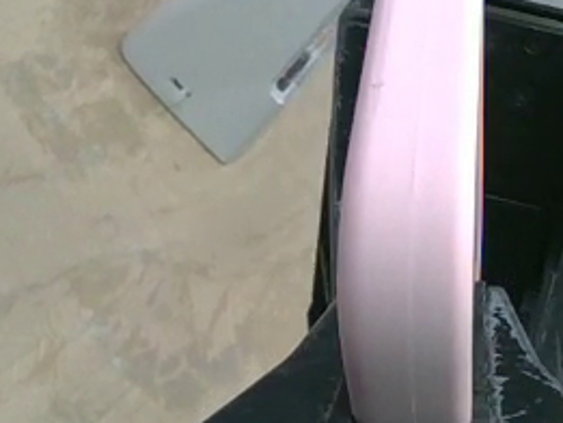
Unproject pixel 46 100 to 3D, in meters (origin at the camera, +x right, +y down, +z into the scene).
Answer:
(-0.133, -0.066, 0.576)

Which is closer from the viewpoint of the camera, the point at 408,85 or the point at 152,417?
the point at 408,85

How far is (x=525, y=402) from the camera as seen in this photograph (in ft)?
0.299

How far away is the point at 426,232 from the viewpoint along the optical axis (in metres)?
0.082

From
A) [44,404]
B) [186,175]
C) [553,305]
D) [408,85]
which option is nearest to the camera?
[408,85]

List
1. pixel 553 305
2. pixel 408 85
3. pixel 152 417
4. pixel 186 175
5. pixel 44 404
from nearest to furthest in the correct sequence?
pixel 408 85
pixel 553 305
pixel 44 404
pixel 152 417
pixel 186 175

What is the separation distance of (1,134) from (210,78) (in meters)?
0.135

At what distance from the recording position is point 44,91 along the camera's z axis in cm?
57.6

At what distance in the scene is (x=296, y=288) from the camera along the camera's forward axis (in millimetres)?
637

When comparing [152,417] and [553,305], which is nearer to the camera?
[553,305]

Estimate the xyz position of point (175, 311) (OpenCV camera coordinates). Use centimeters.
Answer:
(-5.7, 5.7, 56.3)

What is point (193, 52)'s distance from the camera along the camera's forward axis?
613 mm

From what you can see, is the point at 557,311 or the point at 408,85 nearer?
the point at 408,85

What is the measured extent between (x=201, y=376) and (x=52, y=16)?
0.242 meters

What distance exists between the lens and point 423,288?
8.2 cm

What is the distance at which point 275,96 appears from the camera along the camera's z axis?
610 mm

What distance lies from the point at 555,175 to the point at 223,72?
0.415 m

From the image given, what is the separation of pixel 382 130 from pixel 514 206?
144mm

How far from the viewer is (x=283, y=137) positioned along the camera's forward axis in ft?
2.309

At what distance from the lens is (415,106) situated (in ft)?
0.294

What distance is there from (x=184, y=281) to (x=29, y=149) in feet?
0.376

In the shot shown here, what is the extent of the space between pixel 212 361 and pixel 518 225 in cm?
36.3

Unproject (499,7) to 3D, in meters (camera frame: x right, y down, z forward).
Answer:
(0.054, -0.050, 0.222)
